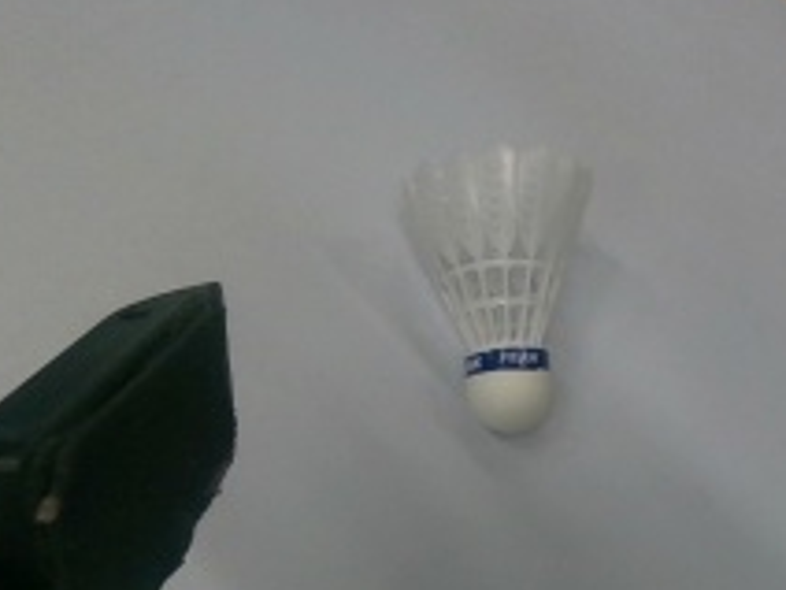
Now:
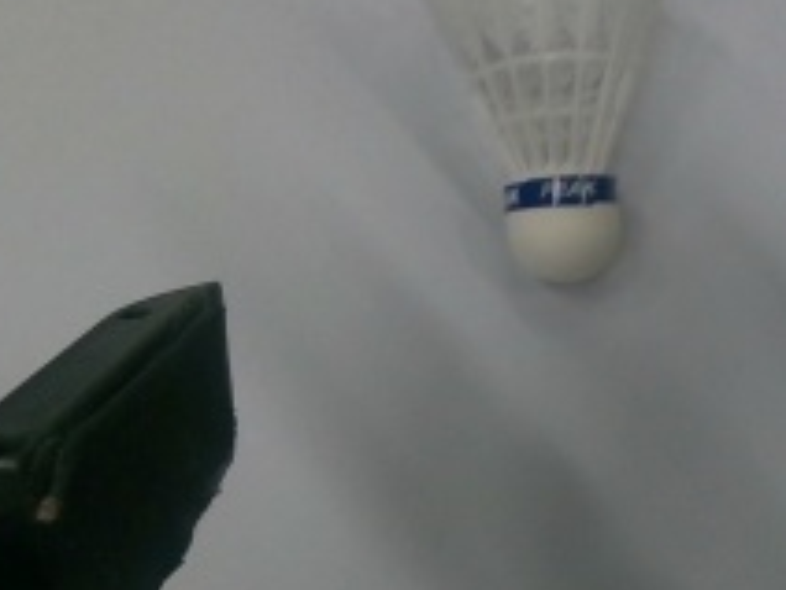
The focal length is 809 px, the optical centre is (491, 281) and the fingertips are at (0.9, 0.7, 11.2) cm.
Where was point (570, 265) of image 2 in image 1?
[516, 417]
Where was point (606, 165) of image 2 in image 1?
[542, 343]
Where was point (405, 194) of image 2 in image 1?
[384, 368]
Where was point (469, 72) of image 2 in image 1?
[439, 275]
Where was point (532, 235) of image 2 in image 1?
[486, 392]
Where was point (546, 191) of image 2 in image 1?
[500, 358]
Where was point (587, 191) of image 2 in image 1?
[531, 360]
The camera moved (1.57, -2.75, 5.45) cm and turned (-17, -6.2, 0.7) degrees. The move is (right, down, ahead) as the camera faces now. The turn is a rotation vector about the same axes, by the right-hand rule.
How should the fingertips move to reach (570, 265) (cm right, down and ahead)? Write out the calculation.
Match in image 1: (516, 417)
Lens distortion: small
With the camera's turn undone = (516, 417) rotated by (17, 6.2, -0.7) degrees = (605, 174)
Disparity in y = 174 - 265 = -91 px
Pixels from centre = 174 - 281 = -107 px
Depth = (focal length × move down - pixels from centre × move ahead) / disparity = (809 × (-2.75) - (-107) × 5.45) / (-91) = (-2224.75 - (-583.15)) / (-91) = -1641.6 / (-91) = 18.0 cm
Right of the camera = (x - centre x) × depth / focal length = (570 - 491) × 18.0 / 809 = 1.8 cm
Down from the camera = (y - centre y) × depth / focal length = (265 - 281) × 18.0 / 809 = -0.4 cm
Offset = (right, down, depth) - fingertips = (1.8, -0.4, 18.0) - (0.9, 0.7, 11.2) = (0.9, -1.1, 6.8) cm
Between the fingers? no
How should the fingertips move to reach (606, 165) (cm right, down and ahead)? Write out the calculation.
Match in image 1: (542, 343)
Lens distortion: small
With the camera's turn undone = (542, 343) rotated by (17, 6.2, -0.7) degrees = (633, 98)
Disparity in y = 98 - 165 = -67 px
Pixels from centre = 98 - 281 = -183 px
Depth = (focal length × move down - pixels from centre × move ahead) / disparity = (809 × (-2.75) - (-183) × 5.45) / (-67) = (-2224.75 - (-997.35)) / (-67) = -1227.4 / (-67) = 18.3 cm
Right of the camera = (x - centre x) × depth / focal length = (606 - 491) × 18.3 / 809 = 2.6 cm
Down from the camera = (y - centre y) × depth / focal length = (165 - 281) × 18.3 / 809 = -2.6 cm
Offset = (right, down, depth) - fingertips = (2.6, -2.6, 18.3) - (0.9, 0.7, 11.2) = (1.7, -3.3, 7.1) cm
Between the fingers? no
